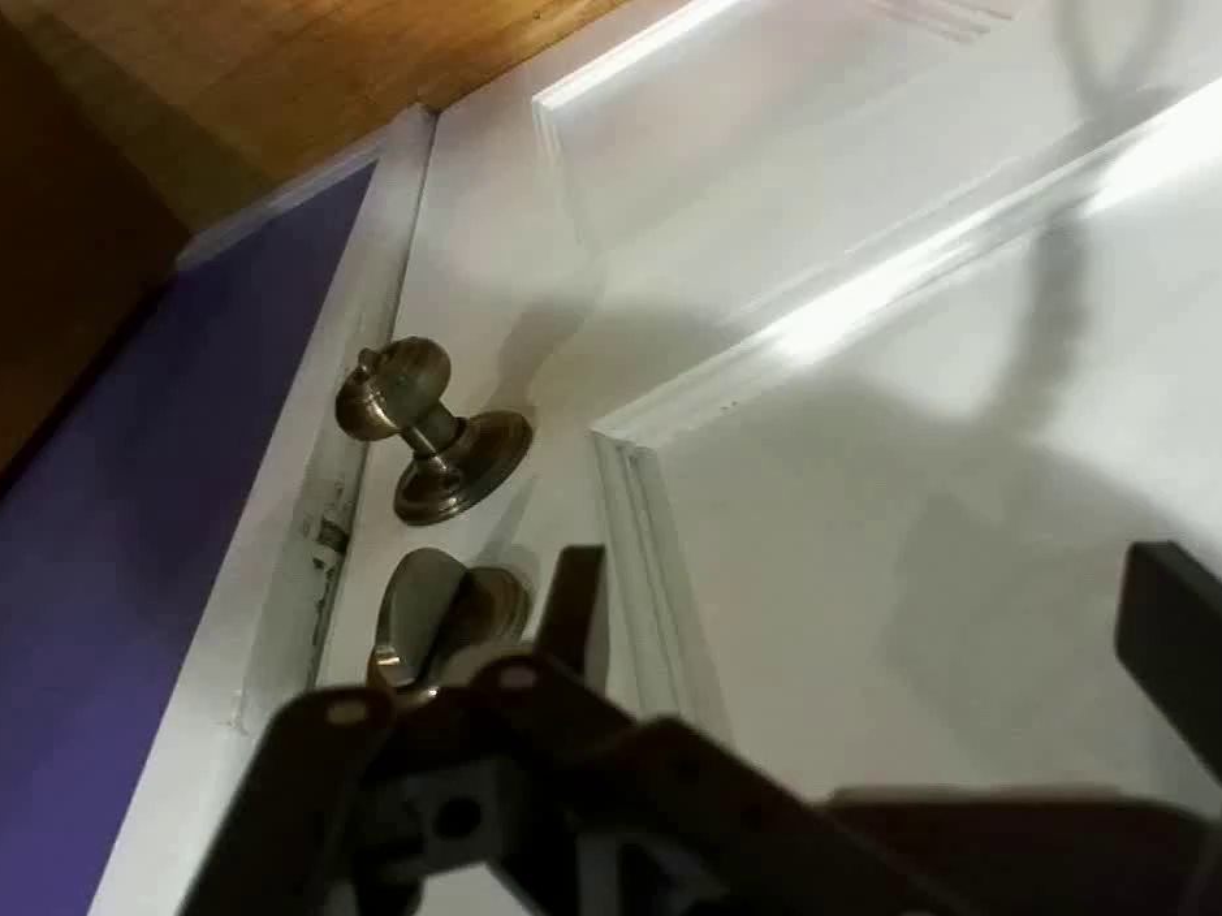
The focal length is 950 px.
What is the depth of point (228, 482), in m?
0.54
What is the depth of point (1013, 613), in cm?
24.9
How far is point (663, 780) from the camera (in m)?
0.09
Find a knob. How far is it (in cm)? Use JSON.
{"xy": [466, 450], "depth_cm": 40.0}
